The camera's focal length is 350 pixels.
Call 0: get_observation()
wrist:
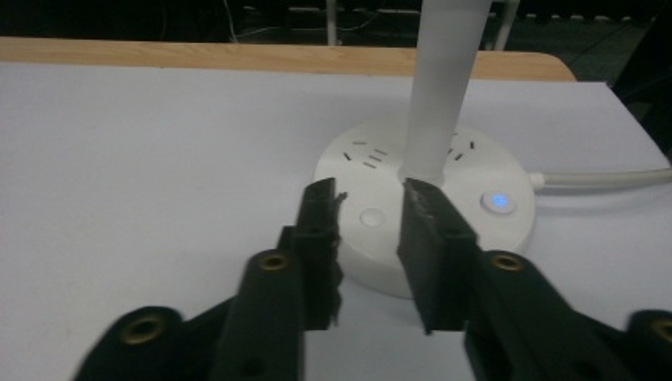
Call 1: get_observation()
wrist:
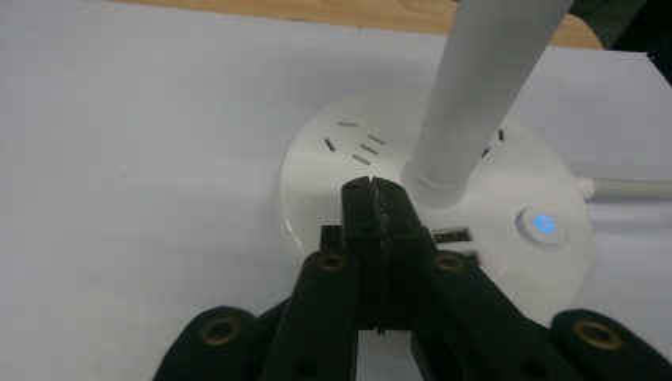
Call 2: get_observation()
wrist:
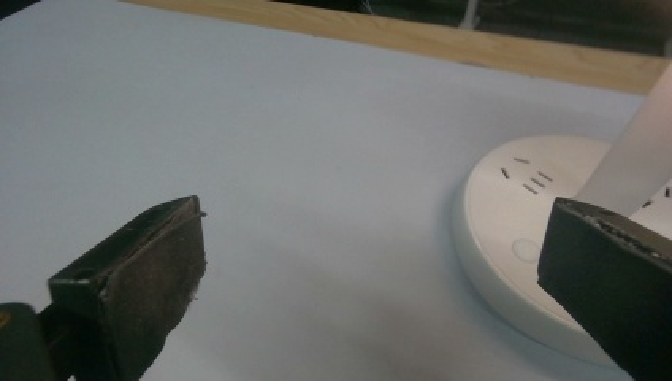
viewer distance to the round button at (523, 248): 15.5 cm
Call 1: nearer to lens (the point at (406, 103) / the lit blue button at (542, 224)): The lit blue button at (542, 224)
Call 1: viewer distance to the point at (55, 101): 19.0 cm
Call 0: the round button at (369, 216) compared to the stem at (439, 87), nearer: The stem
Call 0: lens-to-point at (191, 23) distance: 153.6 cm
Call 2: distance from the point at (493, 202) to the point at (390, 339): 8.3 cm
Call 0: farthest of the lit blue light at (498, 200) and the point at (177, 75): The point at (177, 75)
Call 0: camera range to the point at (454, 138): 20.8 cm
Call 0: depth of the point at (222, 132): 26.4 cm
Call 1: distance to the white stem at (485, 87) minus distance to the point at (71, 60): -12.5 cm
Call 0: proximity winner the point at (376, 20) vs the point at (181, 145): The point at (181, 145)
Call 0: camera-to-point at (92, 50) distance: 40.5 cm
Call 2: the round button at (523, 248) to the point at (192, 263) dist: 14.0 cm
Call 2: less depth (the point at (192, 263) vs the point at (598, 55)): The point at (192, 263)
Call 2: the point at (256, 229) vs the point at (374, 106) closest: The point at (256, 229)
